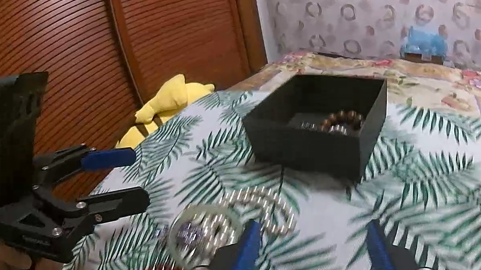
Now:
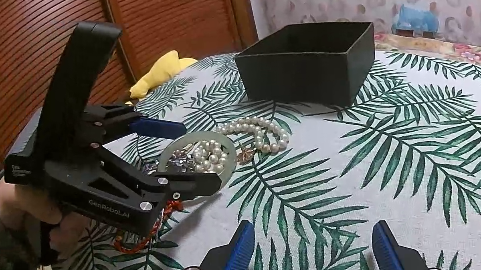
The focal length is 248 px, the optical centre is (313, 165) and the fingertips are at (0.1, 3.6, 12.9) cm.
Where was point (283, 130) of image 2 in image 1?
[291, 209]
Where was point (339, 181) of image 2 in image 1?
out of view
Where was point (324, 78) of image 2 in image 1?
[335, 155]
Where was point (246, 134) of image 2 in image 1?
[253, 208]
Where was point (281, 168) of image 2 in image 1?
[289, 254]
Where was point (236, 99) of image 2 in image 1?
[243, 158]
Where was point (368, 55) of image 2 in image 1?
[380, 116]
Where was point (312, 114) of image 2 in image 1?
[320, 189]
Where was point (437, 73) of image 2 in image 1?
[449, 135]
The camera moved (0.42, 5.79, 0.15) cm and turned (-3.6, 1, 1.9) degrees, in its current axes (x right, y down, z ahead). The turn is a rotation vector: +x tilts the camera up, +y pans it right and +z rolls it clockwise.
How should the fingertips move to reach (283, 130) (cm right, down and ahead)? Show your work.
In image 1: (291, 209)
Lens distortion: small
With the camera's turn undone = (291, 209) rotated by (3.6, -1, -1.9) degrees = (288, 194)
Shift in y = 194 - 130 = 64 px
Pixels from centre = 194 - 165 = 29 px
Depth = (focal length * move down - pixels from centre * move ahead) / shift = (248 * 5.79 - 29 * 0.15) / 64 = (1435.92 - 4.35) / 64 = 1431.57 / 64 = 22.4 cm
Right of the camera = (x - centre x) * depth / focal length = (283 - 313) * 22.4 / 248 = -2.7 cm
Down from the camera = (y - centre y) * depth / focal length = (130 - 165) * 22.4 / 248 = -3.2 cm
Offset = (right, down, depth) - fingertips = (-2.7, -3.2, 22.4) - (0.1, 3.6, 12.9) = (-2.8, -6.8, 9.5) cm
Between the fingers? no
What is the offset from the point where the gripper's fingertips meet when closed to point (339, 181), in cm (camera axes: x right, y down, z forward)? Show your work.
In image 1: out of view, so can't triangulate
Depth by eye ≈ 17.2 cm
Right of the camera = (x - centre x) * depth / focal length = (339 - 313) * 17.2 / 248 = 1.8 cm
Down from the camera = (y - centre y) * depth / focal length = (181 - 165) * 17.2 / 248 = 1.1 cm
Offset = (right, down, depth) - fingertips = (1.8, 1.1, 17.2) - (0.1, 3.6, 12.9) = (1.7, -2.5, 4.3) cm
Between the fingers? no
